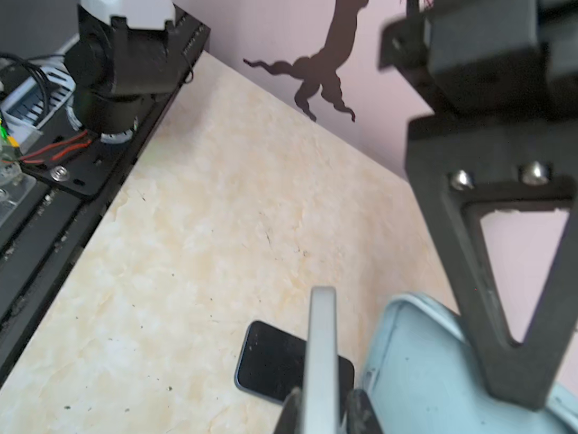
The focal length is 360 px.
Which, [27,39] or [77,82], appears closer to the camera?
[77,82]

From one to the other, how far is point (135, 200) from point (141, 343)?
0.150 m

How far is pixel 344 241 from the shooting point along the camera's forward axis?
566mm

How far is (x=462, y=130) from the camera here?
0.354 ft

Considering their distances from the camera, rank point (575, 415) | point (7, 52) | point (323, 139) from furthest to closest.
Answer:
point (323, 139)
point (7, 52)
point (575, 415)

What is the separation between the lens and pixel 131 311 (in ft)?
1.192

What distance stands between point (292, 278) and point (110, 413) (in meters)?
0.235

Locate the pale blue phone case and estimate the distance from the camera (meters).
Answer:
(449, 429), 0.120 meters

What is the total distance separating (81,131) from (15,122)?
5.8 centimetres

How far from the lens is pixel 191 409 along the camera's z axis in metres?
0.345

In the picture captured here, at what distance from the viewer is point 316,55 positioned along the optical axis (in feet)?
2.223

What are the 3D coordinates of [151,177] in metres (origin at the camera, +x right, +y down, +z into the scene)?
(-0.162, -0.045, 0.448)

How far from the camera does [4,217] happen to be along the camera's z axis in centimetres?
34.8

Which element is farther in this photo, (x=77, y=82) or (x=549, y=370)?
(x=77, y=82)

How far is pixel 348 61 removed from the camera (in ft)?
2.210

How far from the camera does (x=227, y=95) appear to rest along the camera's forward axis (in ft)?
1.960

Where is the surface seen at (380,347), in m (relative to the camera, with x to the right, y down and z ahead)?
(0.037, 0.048, 0.138)

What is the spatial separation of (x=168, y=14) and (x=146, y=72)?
55 mm
